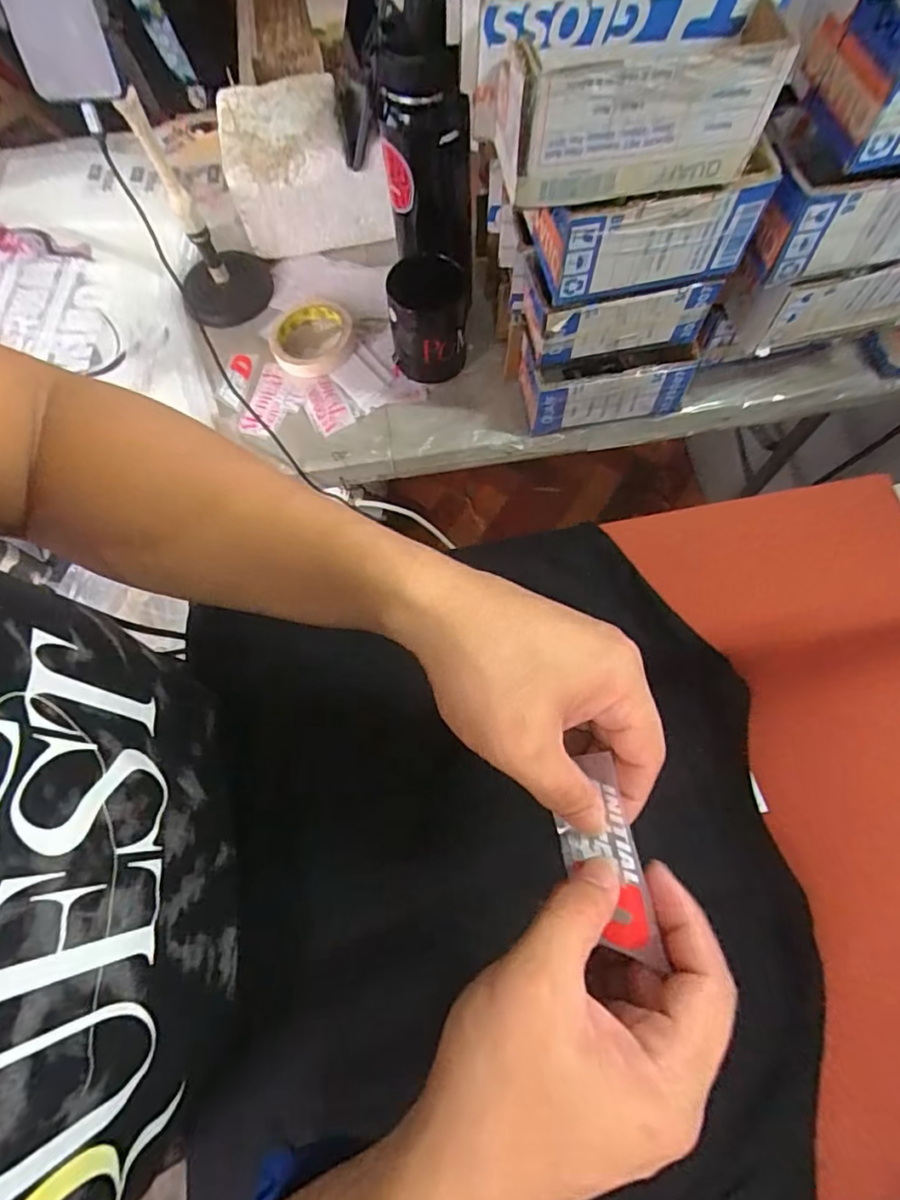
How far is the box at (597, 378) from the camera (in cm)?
57.3
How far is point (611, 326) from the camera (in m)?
0.470
